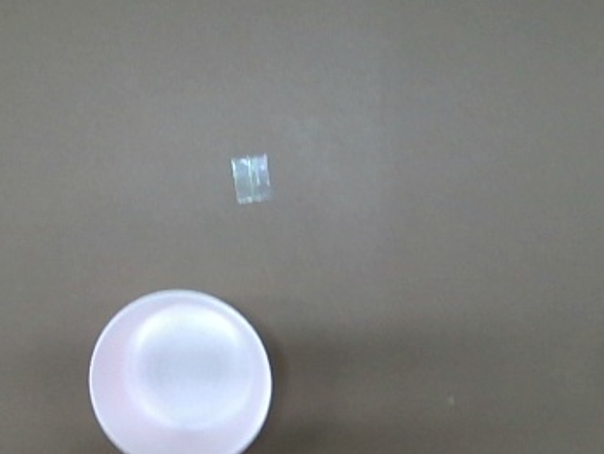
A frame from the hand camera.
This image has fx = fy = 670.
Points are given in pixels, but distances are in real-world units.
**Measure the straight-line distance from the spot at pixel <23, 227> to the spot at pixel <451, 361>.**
~31.4 cm

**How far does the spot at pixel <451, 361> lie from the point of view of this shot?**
~47.0 cm

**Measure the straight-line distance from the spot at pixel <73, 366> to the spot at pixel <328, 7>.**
~30.4 cm

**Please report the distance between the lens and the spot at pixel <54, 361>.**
~45.8 cm

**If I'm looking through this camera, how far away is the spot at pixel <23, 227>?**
~45.7 cm

